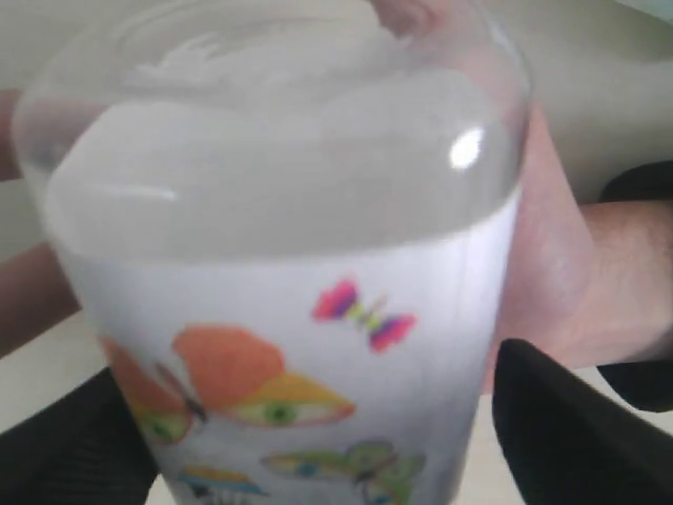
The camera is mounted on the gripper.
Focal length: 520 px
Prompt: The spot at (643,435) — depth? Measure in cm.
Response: 7.9 cm

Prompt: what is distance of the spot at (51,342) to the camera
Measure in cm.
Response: 19.8 cm

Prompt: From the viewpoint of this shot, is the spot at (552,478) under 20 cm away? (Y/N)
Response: Y

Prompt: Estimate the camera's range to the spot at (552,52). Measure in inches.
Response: 7.8 in

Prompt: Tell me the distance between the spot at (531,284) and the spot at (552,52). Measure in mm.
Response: 107 mm

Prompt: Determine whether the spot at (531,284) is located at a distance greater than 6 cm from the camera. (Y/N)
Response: Y

